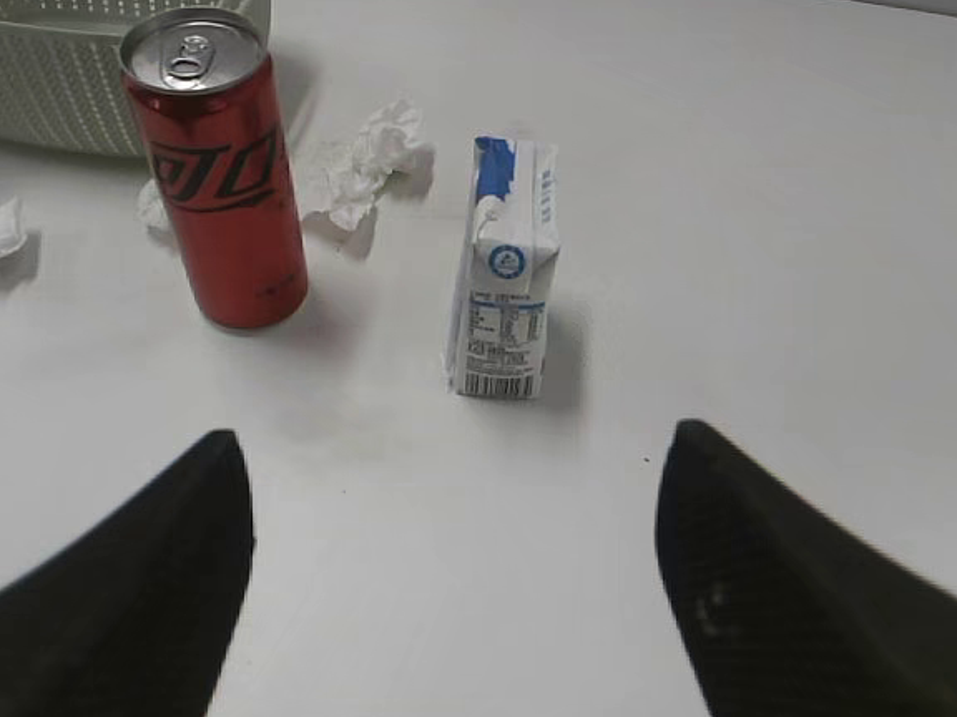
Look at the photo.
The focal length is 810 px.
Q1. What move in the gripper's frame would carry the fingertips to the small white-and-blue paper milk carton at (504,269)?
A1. Right: 2.0cm; down: 3.6cm; forward: 18.9cm

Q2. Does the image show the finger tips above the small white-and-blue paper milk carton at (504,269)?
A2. No

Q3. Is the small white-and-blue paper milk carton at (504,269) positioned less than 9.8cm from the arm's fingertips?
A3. No

